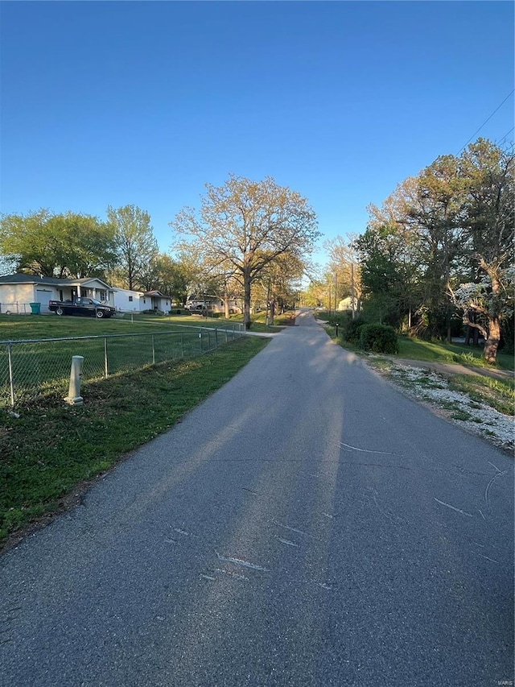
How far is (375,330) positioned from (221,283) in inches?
873

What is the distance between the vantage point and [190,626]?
206 cm

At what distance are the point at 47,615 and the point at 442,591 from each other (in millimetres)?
2453

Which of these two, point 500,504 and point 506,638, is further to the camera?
point 500,504

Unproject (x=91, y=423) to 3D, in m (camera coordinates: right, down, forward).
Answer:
(-2.51, 1.20, 5.51)

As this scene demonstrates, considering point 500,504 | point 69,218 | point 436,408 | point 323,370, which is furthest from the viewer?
point 69,218

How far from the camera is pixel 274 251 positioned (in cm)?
3606

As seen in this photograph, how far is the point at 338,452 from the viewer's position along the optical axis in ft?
16.2

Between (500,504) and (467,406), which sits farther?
(467,406)

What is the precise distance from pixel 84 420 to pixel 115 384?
2.06m

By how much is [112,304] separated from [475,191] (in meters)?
39.3

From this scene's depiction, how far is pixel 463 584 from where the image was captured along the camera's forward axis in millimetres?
2465

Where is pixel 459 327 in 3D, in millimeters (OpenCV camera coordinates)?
(23679, -1883, 42750)

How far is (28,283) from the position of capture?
3294cm

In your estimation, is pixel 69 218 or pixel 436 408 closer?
pixel 436 408

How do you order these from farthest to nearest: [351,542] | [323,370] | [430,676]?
[323,370]
[351,542]
[430,676]

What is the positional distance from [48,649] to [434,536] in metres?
2.78

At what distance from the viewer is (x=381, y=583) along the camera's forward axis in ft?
8.02

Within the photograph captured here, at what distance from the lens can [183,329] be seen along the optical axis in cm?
2481

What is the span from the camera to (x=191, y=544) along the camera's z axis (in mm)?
2816

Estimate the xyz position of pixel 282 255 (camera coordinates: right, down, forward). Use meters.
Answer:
(2.43, -8.69, 36.19)

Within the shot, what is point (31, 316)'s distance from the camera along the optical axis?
26.4 m

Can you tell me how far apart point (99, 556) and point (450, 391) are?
9.89 meters
